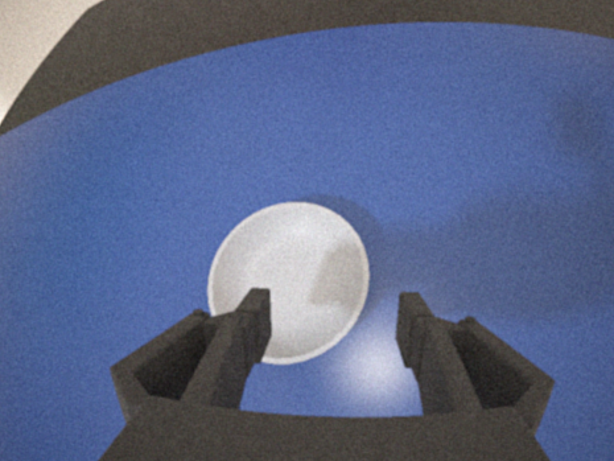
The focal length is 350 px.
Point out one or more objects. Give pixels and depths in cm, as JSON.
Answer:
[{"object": "bowl", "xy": [297, 275], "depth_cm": 21.1}]

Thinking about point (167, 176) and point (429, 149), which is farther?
point (167, 176)

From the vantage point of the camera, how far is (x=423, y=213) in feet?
0.69

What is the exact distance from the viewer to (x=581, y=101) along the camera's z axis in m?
0.21

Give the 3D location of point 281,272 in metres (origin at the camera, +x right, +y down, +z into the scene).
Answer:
(-0.016, 0.026, 0.215)

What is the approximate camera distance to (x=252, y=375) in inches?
7.66

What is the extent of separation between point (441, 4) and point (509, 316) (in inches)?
83.79

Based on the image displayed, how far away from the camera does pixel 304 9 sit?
1906 mm

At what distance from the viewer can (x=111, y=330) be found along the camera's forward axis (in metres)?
0.23

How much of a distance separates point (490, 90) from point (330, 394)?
257mm

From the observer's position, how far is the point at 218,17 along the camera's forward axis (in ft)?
7.12

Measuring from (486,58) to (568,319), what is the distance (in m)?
0.23

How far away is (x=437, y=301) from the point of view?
0.19 metres

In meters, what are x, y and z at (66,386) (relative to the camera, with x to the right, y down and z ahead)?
(-0.206, 0.130, 0.224)

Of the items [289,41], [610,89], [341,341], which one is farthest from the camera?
[289,41]

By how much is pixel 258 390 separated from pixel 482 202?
0.601ft

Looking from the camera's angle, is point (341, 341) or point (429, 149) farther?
point (429, 149)

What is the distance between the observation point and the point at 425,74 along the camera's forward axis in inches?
10.42
